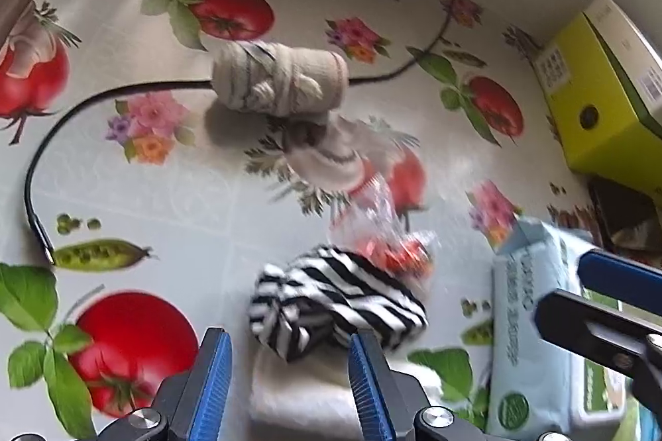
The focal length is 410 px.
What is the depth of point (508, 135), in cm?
31.5
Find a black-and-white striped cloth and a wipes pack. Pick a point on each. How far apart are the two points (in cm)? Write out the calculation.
Black-and-white striped cloth: at (331, 293), depth ~ 18.0 cm
Wipes pack: at (545, 389), depth ~ 18.4 cm
Gap in the image plane ~ 13.9 cm
Depth gap = 18.4 - 18.0 = 0.4 cm
Straight-line distance = sqrt(gap in the image plane**2 + depth gap**2) = sqrt(13.9**2 + 0.4**2) = 13.9 cm
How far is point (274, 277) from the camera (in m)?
0.199
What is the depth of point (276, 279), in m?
0.198
